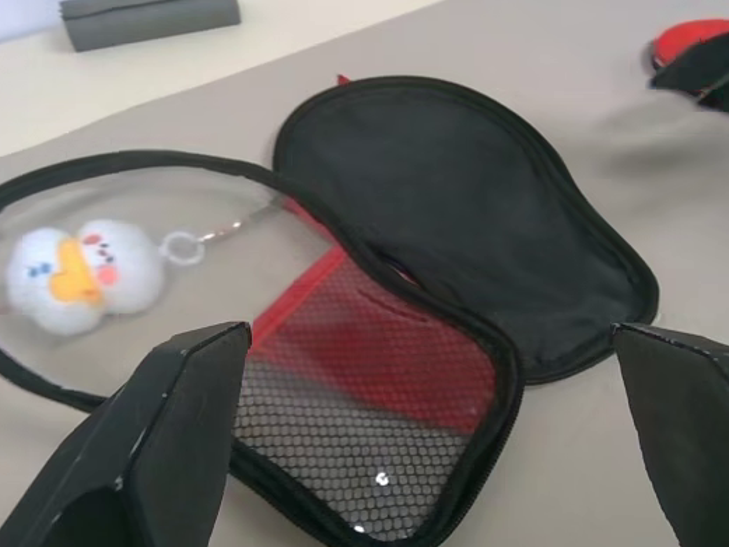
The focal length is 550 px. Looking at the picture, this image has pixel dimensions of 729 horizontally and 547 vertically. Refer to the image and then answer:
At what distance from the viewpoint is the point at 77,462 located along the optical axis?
0.200 ft

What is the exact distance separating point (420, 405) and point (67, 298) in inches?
6.29

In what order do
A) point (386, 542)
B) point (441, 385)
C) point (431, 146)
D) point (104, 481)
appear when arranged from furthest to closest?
point (431, 146) > point (441, 385) > point (386, 542) > point (104, 481)

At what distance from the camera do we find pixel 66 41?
532 millimetres

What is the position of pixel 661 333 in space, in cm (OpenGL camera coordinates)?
(4.9, -1.0, -8.9)

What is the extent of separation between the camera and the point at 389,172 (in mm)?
351

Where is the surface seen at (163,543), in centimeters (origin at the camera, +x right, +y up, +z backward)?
(-2.4, -3.2, -6.5)

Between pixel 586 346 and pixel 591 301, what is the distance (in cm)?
2.9

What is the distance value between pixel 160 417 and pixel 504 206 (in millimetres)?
288

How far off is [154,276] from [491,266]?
16.8cm

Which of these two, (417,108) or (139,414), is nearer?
(139,414)

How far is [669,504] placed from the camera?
0.081m

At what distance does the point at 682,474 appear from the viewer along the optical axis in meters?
0.078

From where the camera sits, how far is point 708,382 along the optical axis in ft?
0.238

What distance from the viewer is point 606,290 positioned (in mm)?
280

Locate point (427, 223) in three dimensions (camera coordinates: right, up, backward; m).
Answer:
(0.036, 0.029, -0.316)

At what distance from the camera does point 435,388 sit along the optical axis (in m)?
0.237

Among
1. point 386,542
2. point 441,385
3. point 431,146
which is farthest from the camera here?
point 431,146

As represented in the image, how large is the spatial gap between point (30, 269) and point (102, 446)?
21.9 cm

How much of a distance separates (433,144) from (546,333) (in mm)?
165

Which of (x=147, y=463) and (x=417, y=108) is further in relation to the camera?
(x=417, y=108)

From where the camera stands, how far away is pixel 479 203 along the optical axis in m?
0.329
